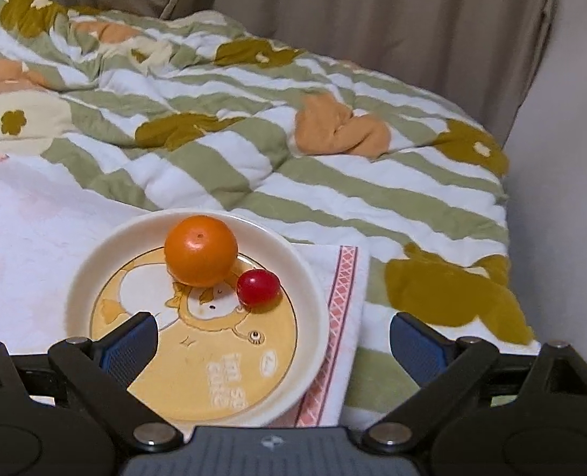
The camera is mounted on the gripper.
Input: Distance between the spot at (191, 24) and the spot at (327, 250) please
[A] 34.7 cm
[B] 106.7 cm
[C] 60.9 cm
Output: B
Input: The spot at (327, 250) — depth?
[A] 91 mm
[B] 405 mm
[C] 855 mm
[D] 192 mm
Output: B
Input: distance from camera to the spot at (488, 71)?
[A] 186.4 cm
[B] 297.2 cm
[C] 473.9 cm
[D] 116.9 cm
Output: D
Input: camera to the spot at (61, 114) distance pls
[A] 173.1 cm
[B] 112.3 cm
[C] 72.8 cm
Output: C
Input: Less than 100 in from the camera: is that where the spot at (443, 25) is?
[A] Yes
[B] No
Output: A
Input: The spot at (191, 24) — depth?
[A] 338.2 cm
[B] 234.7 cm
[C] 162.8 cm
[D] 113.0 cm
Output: D
